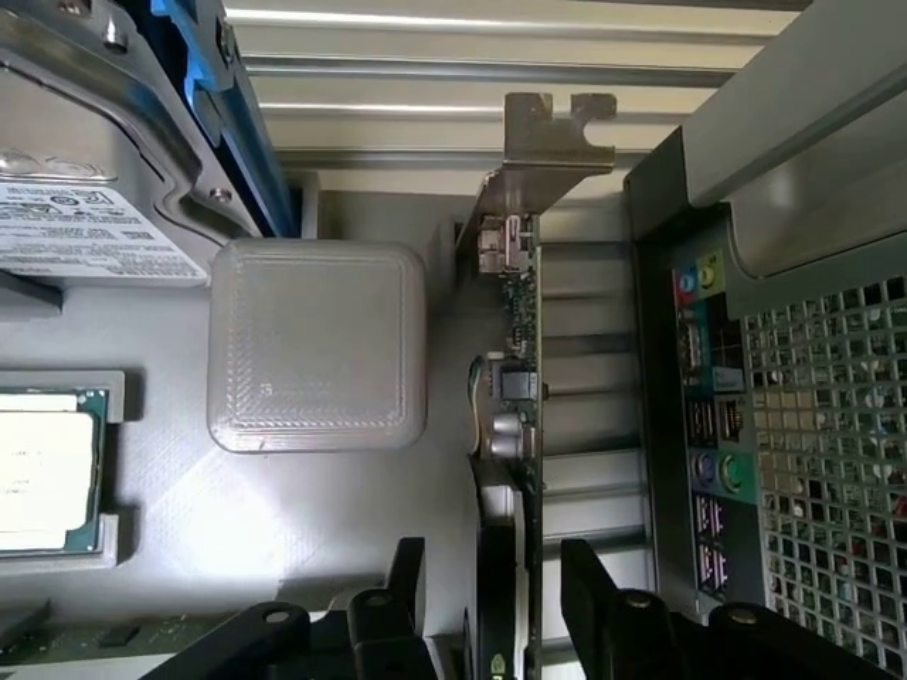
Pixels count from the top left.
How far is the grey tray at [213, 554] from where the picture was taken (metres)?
approximately 0.196 metres
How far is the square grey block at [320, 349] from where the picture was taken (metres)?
approximately 0.071 metres
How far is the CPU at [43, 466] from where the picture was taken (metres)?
approximately 0.178 metres
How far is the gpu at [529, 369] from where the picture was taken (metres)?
approximately 0.138 metres
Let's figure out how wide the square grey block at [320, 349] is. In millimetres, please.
approximately 28 millimetres
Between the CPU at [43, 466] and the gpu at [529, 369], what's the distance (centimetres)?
approximately 16.0 centimetres
